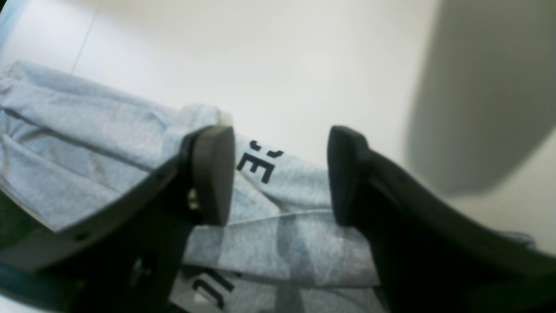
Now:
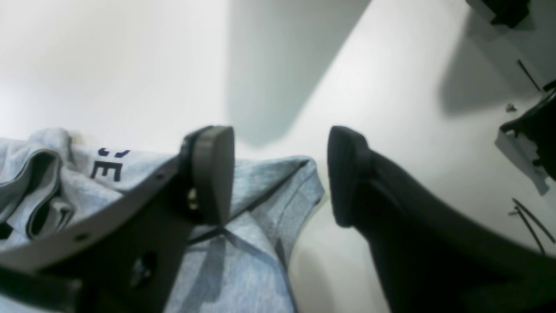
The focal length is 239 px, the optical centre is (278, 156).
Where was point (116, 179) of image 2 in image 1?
[264, 180]
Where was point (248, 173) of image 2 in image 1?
hidden
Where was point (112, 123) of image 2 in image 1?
[266, 114]
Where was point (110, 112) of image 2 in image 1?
[266, 102]
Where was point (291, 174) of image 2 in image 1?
hidden
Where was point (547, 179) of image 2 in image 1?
out of view
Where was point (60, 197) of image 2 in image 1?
hidden
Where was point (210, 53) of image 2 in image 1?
[400, 60]
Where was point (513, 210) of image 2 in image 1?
out of view
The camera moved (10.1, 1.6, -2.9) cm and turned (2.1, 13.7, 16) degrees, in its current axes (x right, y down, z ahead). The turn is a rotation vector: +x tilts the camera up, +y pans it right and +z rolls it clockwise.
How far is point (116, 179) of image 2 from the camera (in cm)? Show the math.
Same point in image 1: (264, 180)
Lens distortion: small
Corrected for the turn = (264, 180) rotated by (-2.1, -13.7, -16) degrees = (214, 201)
Disparity in x = 214 - 116 = 98 px
Pixels from centre = 214 - 278 = -64 px
Depth = (focal length * move right - pixels from centre * move ahead) / disparity = (239 * 10.1 - (-64) * (-2.9)) / 98 = (2413.9 - 185.6) / 98 = 2228.3 / 98 = 22.7 cm
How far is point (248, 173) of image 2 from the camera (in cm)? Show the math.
Same point in image 1: hidden, so can't triangulate
Depth ≈ 19.8 cm
